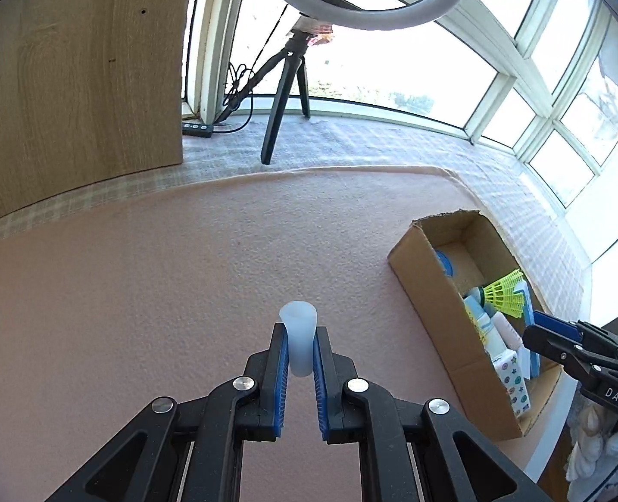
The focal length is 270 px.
1. I'd like the distance from the camera to the spot at pixel <472, 185>.
Close to 53.7 centimetres.
2. I'd like the distance from the camera to the spot at pixel <200, 92>.
Close to 33.1 centimetres.
3. I'd like the distance from the camera to the spot at pixel <334, 126>.
Close to 47.9 centimetres.
4. I'd like the distance from the camera to the spot at pixel <280, 378>.
Close to 7.8 centimetres.
5. I'd like the distance from the camera to the spot at pixel <260, 486>.
Close to 12.8 centimetres.
6. I'd like the distance from the camera to the spot at pixel <170, 107>.
Close to 23.8 centimetres.
7. The spot at pixel <319, 460>: less than 30 centimetres from camera? (yes/no)
yes
8. The spot at pixel <200, 92> is how far from the spot at pixel <280, 378>?
approx 41.3 centimetres
